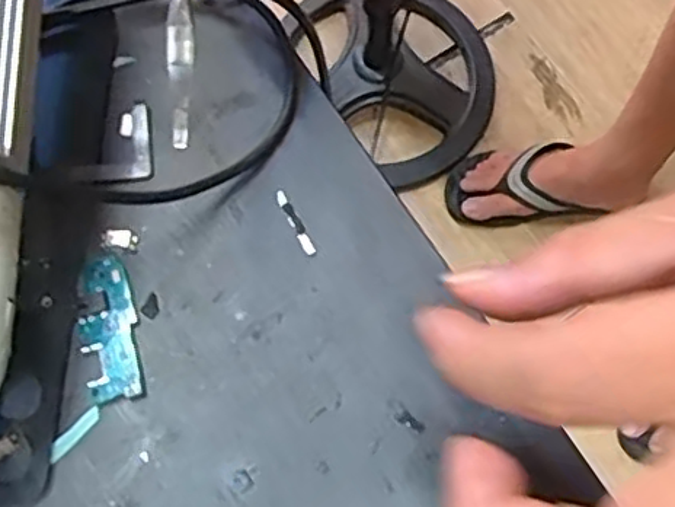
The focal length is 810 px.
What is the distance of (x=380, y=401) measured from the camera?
0.807 ft

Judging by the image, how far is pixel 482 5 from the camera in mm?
1177

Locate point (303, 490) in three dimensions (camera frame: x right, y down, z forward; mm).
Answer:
(-10, 69, 237)

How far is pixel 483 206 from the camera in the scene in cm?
105.5

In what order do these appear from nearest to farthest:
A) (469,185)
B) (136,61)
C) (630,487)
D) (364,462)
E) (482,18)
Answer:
1. (630,487)
2. (364,462)
3. (136,61)
4. (469,185)
5. (482,18)

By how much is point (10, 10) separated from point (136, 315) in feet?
0.305

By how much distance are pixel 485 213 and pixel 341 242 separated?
0.820m

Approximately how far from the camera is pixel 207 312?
0.835 ft

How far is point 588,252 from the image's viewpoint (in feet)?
0.658

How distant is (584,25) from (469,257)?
1.276 feet

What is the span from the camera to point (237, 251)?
26.1 cm

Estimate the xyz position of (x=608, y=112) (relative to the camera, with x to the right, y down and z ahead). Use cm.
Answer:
(37.3, -19.3, 110.4)

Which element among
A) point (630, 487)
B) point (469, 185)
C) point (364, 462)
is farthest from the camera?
point (469, 185)

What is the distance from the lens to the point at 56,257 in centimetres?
25.4

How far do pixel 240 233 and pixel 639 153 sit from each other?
2.543ft

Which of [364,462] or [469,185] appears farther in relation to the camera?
[469,185]

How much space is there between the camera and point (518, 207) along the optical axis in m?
1.043

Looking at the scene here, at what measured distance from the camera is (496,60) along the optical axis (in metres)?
1.154

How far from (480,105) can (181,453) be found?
94.6 centimetres

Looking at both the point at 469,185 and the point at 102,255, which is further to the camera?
the point at 469,185

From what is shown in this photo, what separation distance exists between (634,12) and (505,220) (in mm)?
381

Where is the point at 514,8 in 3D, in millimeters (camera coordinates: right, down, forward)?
(258, -357, 1174)
